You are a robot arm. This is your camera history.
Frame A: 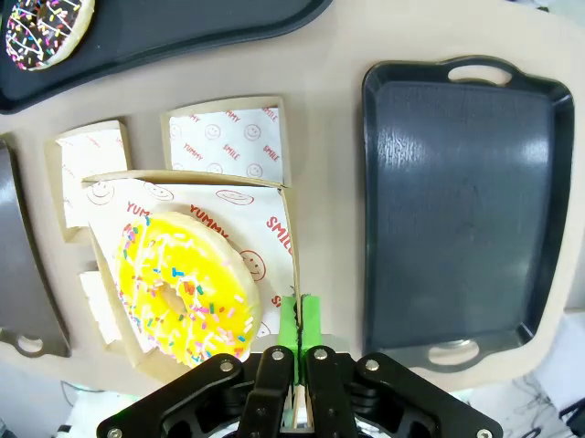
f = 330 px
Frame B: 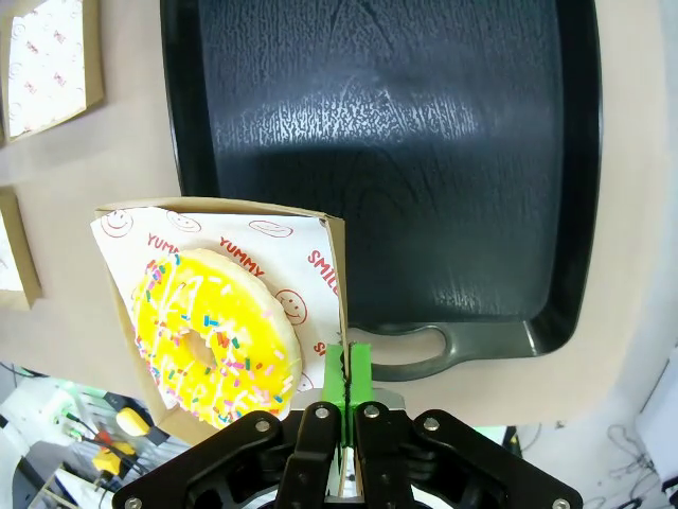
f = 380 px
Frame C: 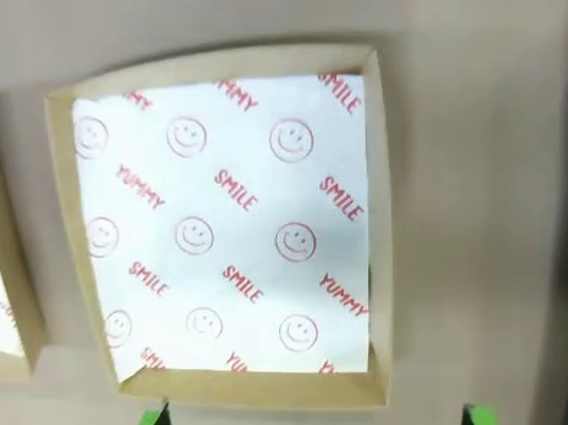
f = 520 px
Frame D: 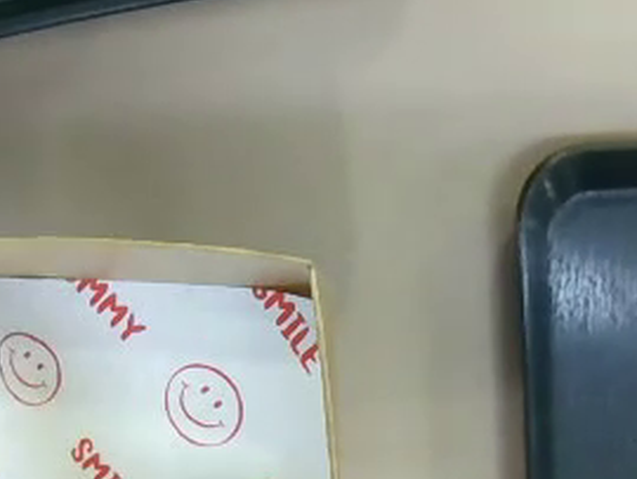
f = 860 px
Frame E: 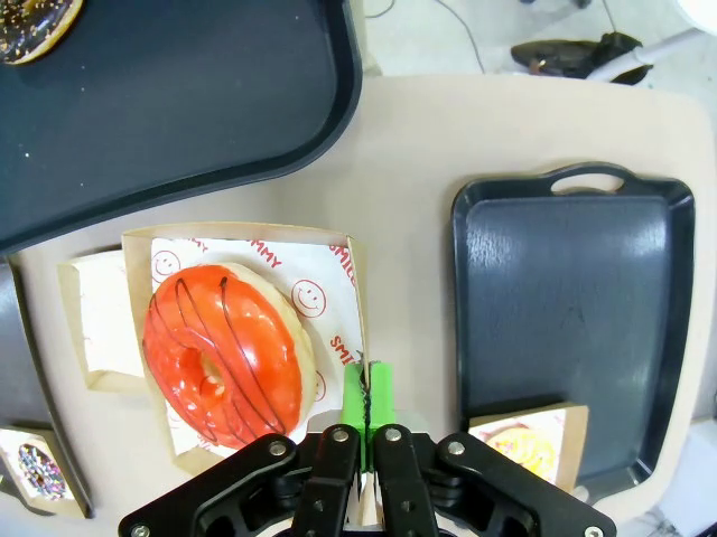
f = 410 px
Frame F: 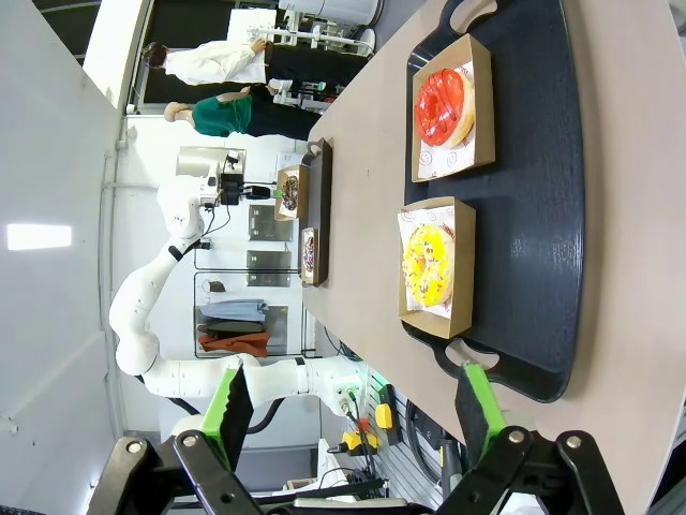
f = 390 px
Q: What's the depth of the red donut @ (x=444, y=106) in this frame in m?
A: 0.375 m
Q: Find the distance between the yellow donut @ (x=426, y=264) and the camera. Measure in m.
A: 0.420 m
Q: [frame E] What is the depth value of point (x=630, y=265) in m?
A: 0.365 m
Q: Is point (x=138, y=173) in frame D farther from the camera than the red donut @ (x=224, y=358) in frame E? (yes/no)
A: yes
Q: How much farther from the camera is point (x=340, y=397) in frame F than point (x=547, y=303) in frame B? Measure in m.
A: 0.816 m
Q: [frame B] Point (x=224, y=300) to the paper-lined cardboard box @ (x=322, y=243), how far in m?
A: 0.044 m
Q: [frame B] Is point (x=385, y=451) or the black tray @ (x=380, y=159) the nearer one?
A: point (x=385, y=451)
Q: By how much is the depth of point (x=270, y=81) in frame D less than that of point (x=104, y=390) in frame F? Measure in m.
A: 3.021 m
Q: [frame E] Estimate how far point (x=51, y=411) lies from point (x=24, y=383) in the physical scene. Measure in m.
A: 0.055 m
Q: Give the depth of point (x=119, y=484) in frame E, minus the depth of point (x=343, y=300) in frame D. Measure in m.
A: 0.058 m
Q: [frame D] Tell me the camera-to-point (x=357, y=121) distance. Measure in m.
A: 0.357 m
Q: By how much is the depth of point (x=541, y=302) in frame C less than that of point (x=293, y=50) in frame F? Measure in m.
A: 2.076 m
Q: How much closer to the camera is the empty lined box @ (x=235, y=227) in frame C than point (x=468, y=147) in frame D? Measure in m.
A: 0.134 m
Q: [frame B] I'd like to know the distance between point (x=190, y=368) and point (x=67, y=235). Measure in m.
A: 0.275 m
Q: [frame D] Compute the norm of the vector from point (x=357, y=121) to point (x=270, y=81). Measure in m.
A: 0.040 m
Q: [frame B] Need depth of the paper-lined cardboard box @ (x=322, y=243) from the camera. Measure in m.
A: 0.141 m
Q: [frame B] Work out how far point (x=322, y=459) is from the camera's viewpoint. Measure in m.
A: 0.084 m
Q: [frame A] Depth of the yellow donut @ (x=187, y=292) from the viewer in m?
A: 0.144 m
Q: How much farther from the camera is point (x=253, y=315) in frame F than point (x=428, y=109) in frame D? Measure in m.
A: 3.851 m
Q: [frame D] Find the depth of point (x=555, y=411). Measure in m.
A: 0.362 m
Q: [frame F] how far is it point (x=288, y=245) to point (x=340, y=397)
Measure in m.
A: 3.485 m
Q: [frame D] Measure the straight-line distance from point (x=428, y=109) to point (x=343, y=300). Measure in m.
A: 0.088 m
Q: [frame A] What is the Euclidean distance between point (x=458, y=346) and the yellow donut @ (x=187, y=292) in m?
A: 0.436 m
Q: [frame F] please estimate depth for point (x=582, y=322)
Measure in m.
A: 0.259 m
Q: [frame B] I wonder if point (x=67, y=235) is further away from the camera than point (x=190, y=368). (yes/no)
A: yes
